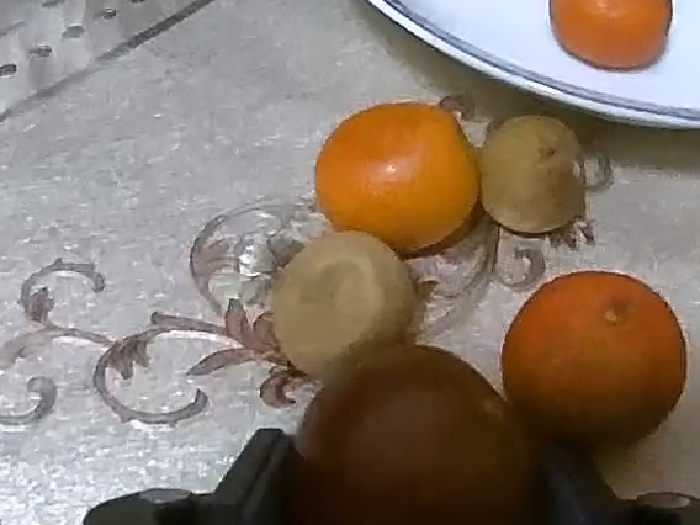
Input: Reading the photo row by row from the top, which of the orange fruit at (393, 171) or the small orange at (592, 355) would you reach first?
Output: the orange fruit
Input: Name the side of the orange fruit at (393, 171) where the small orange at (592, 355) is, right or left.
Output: right
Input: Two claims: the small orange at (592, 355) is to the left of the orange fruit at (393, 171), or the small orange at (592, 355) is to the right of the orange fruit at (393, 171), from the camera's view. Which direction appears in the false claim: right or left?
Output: left
